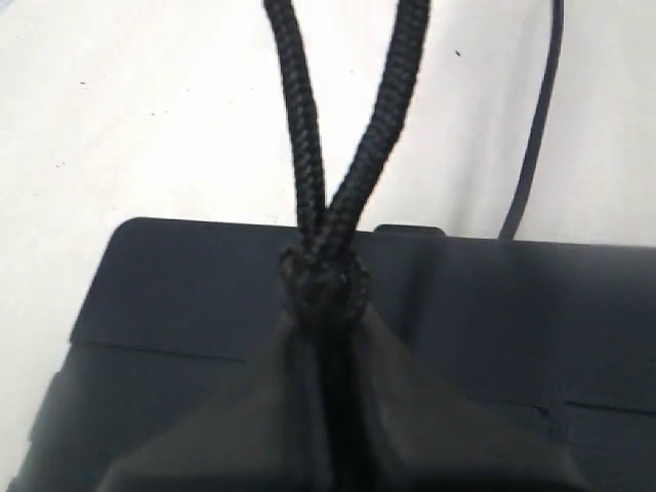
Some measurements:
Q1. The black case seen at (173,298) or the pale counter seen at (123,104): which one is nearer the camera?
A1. the black case

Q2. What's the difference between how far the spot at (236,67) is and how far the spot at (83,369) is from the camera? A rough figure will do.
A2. 16 cm

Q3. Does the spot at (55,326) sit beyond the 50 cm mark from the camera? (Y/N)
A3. N

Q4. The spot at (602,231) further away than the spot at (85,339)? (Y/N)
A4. Y

